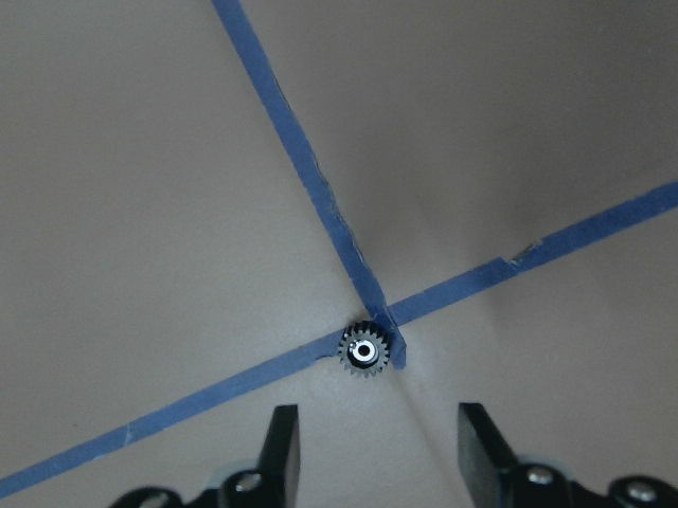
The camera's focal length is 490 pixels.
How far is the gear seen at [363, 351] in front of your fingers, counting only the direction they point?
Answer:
I'd say 5.2 cm.
